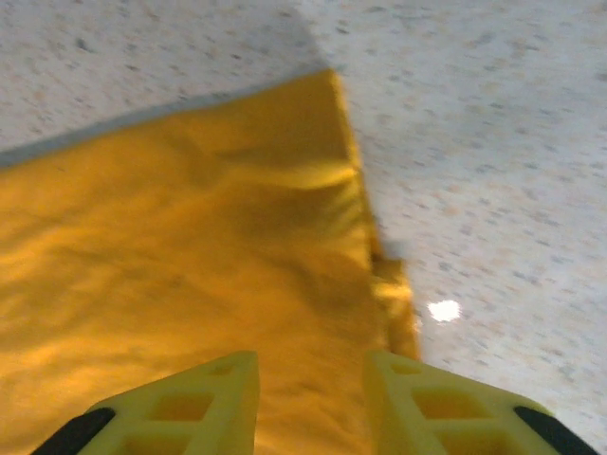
Question: how far is the cloth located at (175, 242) in front of gripper along the direction its pointing
(in mm) No need to be exact. Don't use digits.
Answer: Sixty-seven millimetres.

Question: Horizontal and vertical move so the jaws point at the cloth (mm)? No need to be exact. Don't use digits.
Answer: Left by fifty-five millimetres / up by zero millimetres.

